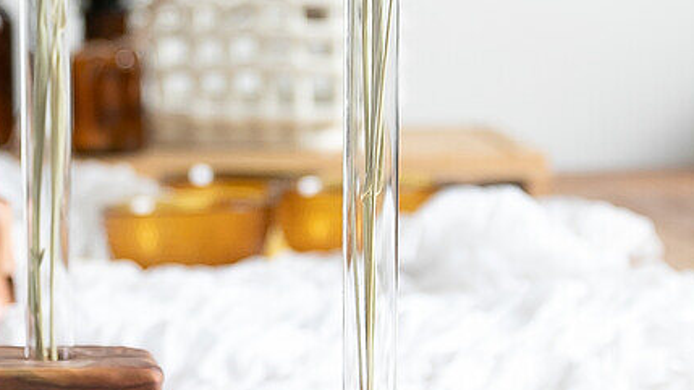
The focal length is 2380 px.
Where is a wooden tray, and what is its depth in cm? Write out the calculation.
Pixel: (414, 157)
Edge pixels: (115, 157), (547, 161)
Size in the image = √((547 - 115)² + (161 - 157)²) = 432 px
Physical size ≈ 21.0 cm
Depth = focal length × physical size / size in the image = 2380 × 21.0 / 432 = 115.7 cm
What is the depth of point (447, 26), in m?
1.421
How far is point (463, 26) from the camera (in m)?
1.422
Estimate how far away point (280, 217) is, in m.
0.994
